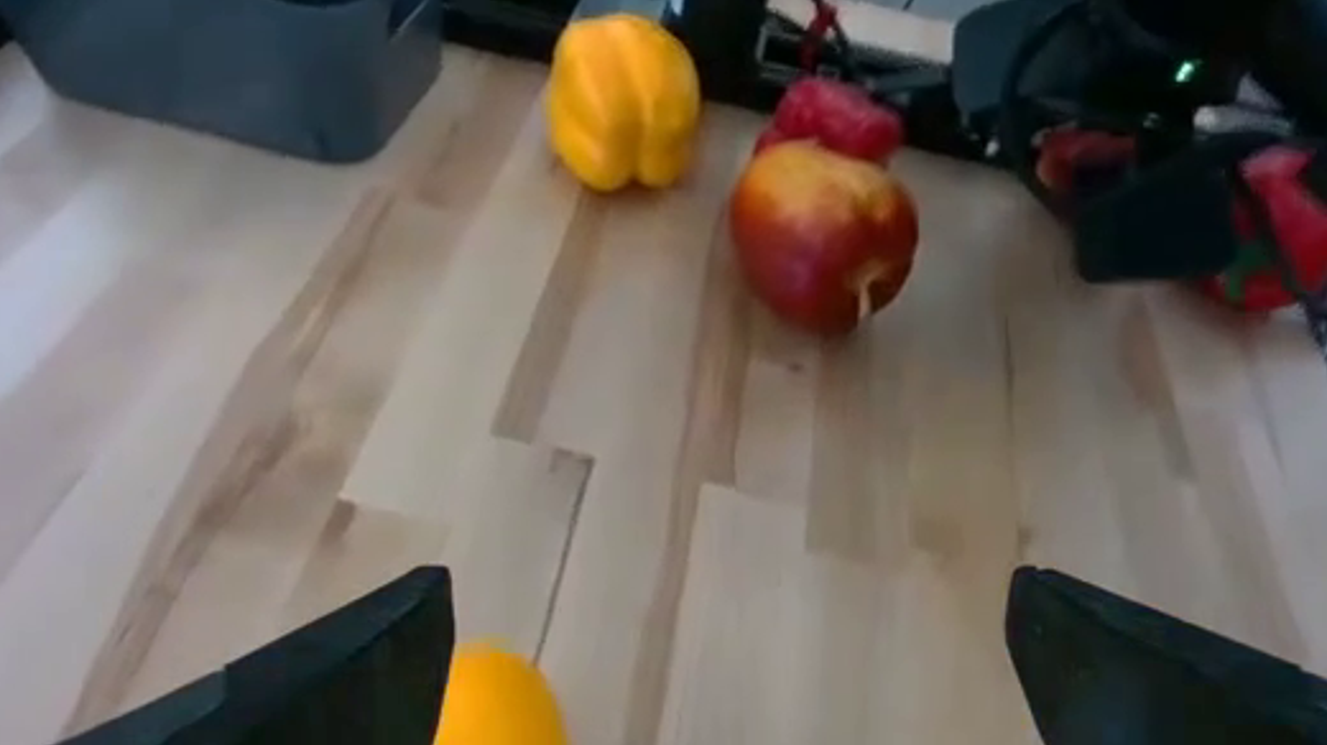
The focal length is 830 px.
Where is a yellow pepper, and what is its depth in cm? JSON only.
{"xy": [621, 95], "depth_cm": 39.1}
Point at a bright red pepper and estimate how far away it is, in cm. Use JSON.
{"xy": [1320, 233], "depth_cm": 39.9}
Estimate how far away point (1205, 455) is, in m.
0.383
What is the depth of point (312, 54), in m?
0.369
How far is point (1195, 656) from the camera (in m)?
0.077
